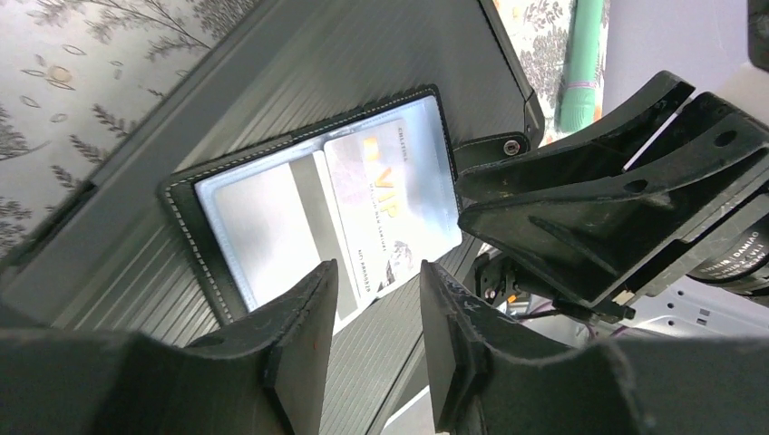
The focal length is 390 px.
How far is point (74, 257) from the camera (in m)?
0.134
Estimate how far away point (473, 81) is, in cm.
25.4
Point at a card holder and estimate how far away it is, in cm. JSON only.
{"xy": [337, 190], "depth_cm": 18.4}
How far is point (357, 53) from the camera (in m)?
0.193
